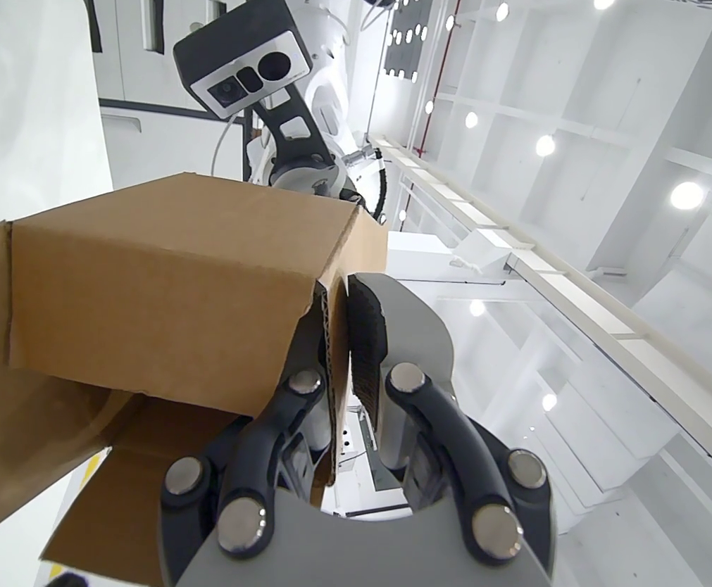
How far is the point at [508, 167] from where the picture was taken? (in centimeters) A rough figure will do. Just the number.
610

What distance is the point at [598, 46] from the camera at? (in centimeters) A rough figure will do. Just the number.
449

Depth to the point at [178, 162], please. (in centimeters) A rough figure will do. Just the number.
88

In this picture, how far from the camera is the point at [529, 0]? (in centimeters) A rough figure will do. Just the number.
541

Which one is deeper in the image, the point at [622, 243] or the point at [592, 331]?
point at [622, 243]

